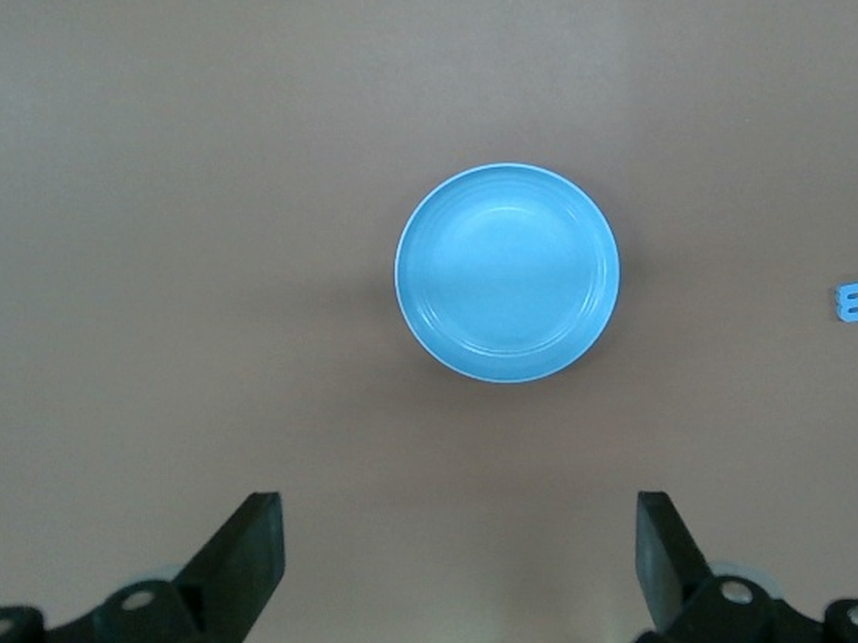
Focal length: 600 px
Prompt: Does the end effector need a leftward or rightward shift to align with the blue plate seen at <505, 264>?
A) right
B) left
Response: A) right

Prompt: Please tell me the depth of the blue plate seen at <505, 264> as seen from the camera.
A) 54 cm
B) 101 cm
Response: A) 54 cm

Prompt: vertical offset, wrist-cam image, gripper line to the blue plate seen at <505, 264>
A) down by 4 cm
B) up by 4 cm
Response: B) up by 4 cm

